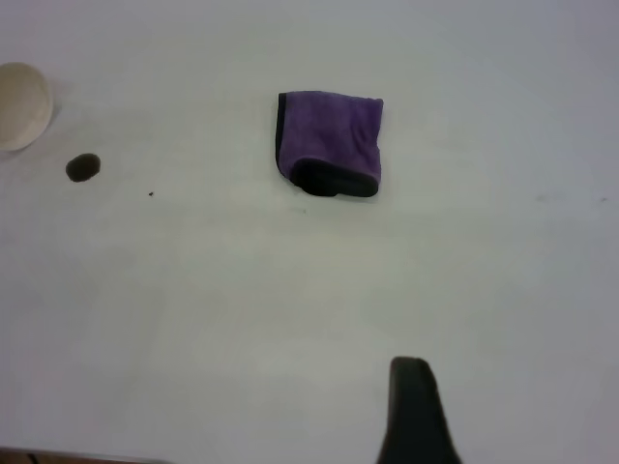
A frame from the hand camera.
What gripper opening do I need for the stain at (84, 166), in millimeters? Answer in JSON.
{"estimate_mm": 36}

